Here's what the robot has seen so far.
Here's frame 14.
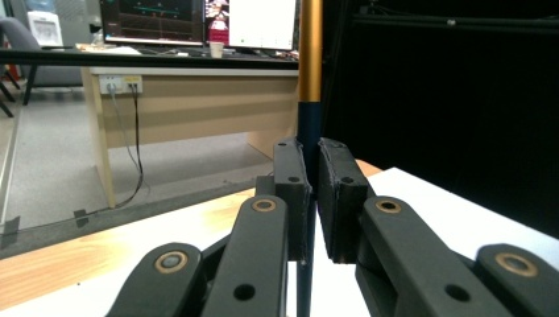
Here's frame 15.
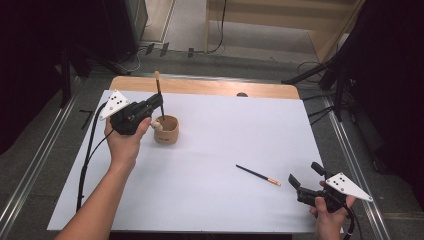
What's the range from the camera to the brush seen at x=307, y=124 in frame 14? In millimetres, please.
108
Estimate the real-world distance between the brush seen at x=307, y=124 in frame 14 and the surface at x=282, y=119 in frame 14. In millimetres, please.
1883
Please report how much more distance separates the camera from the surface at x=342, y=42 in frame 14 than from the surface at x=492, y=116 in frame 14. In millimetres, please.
426
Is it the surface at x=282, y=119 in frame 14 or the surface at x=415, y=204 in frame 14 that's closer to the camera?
surface at x=415, y=204 in frame 14
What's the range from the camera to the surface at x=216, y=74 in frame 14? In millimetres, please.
1504
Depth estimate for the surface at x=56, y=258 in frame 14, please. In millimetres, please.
333
